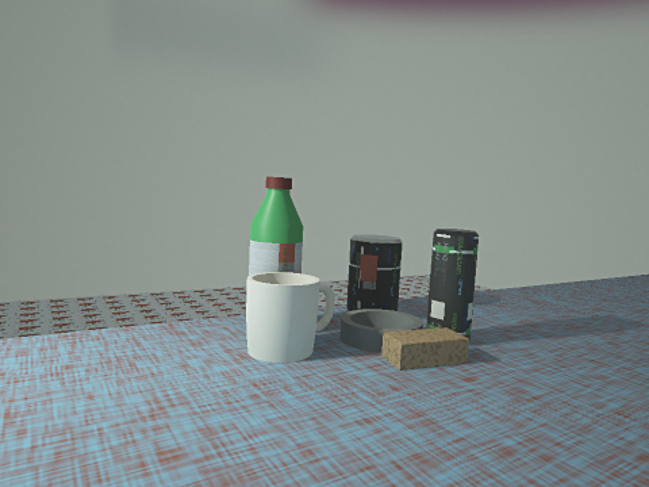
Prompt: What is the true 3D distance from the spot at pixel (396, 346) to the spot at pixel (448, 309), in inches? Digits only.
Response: 4.0

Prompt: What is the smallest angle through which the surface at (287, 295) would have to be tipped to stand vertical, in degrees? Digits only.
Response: 0

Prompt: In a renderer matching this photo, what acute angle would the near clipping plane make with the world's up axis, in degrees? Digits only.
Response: 6

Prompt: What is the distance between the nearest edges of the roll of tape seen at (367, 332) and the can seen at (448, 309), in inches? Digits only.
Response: 0.3

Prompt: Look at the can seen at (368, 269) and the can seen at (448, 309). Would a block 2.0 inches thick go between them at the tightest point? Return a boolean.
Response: true

